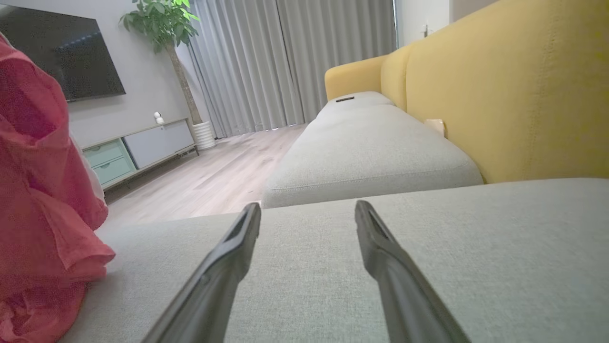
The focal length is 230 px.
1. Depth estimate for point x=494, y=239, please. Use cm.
24.2 cm
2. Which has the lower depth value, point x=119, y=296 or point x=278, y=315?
point x=278, y=315
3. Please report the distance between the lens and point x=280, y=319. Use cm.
20.6 cm
